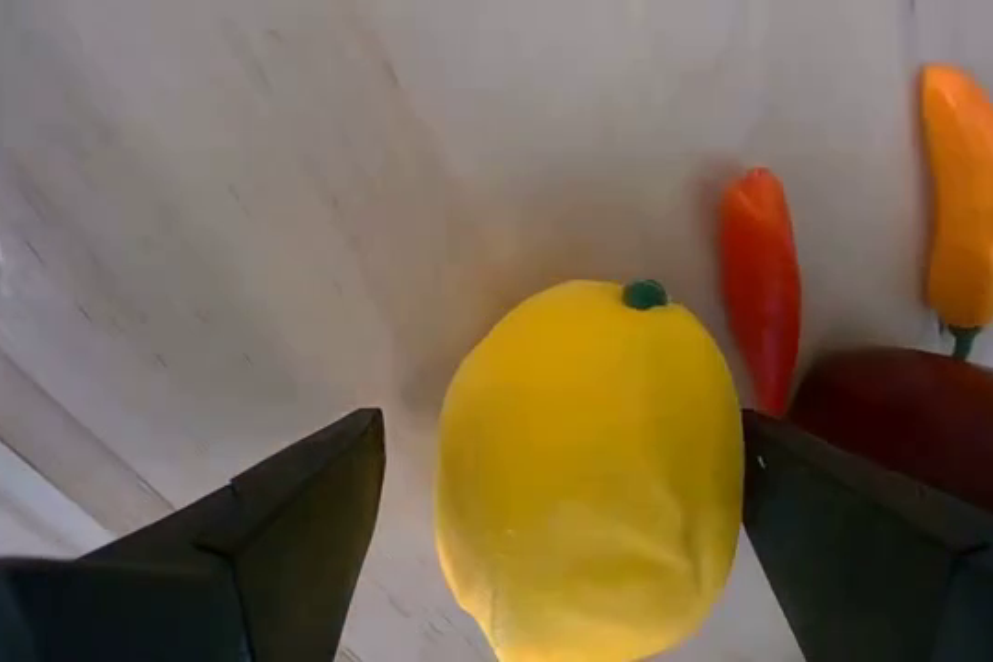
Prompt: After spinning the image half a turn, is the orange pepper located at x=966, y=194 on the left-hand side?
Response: yes

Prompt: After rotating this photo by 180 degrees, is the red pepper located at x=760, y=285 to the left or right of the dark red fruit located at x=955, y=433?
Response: right

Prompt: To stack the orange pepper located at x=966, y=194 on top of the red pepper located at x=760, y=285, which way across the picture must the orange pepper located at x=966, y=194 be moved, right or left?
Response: left

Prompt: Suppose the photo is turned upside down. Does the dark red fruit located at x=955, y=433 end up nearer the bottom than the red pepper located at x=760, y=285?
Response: no

